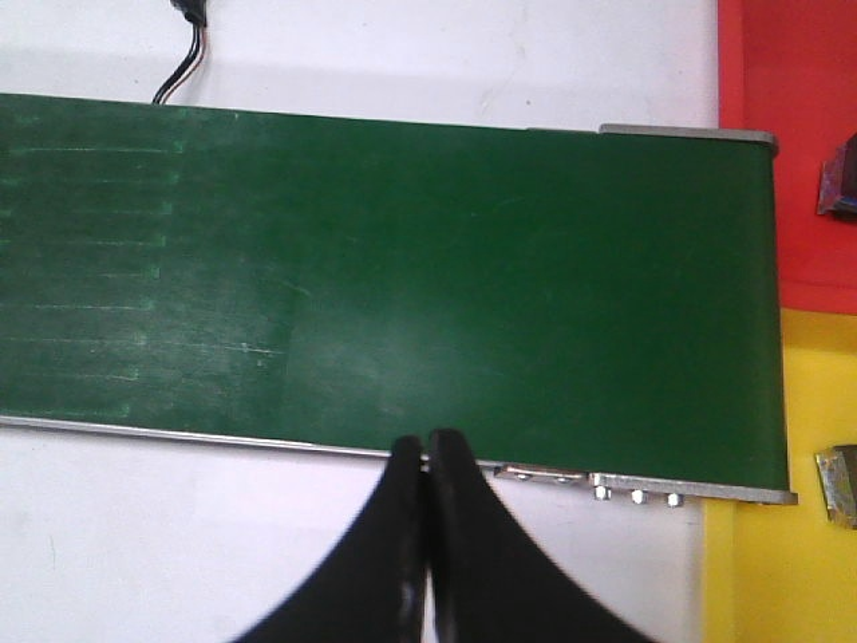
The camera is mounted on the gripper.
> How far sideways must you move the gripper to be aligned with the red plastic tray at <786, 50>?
20.4cm right
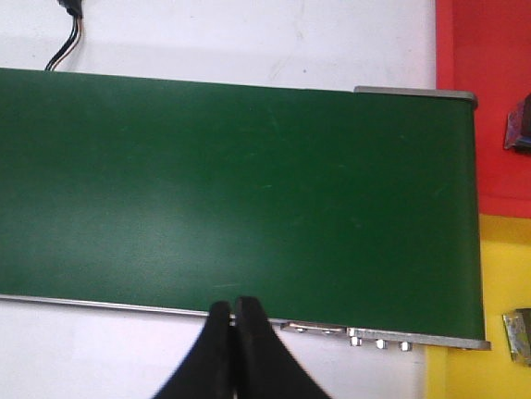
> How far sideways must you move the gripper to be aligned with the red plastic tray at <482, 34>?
20.3cm right
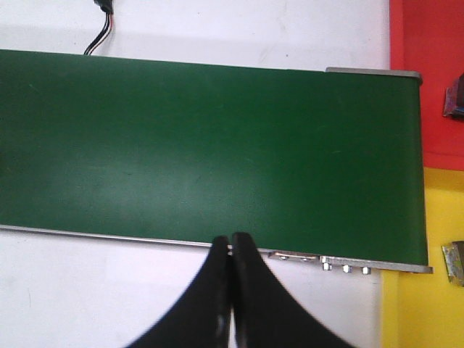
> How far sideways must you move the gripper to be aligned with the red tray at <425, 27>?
20.4cm right
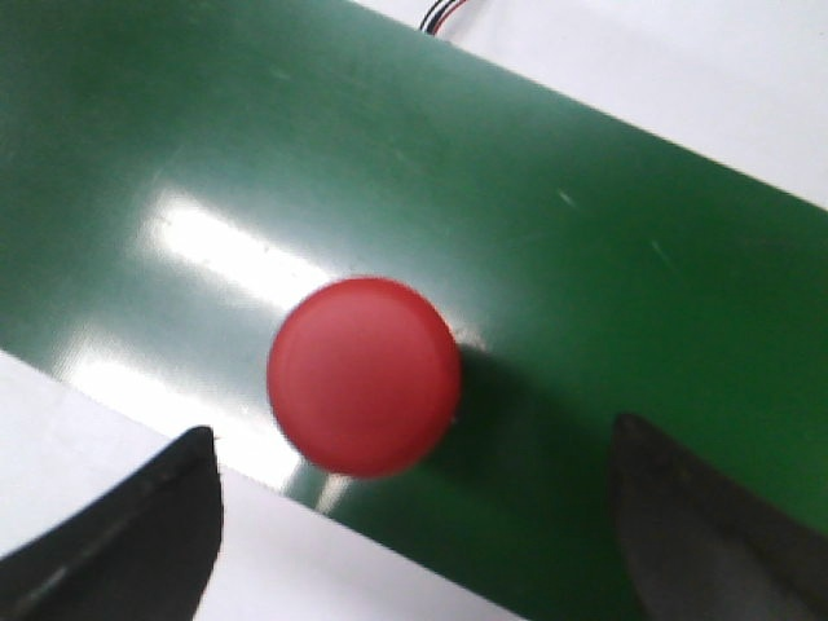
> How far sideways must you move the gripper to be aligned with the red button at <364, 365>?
1.0cm left
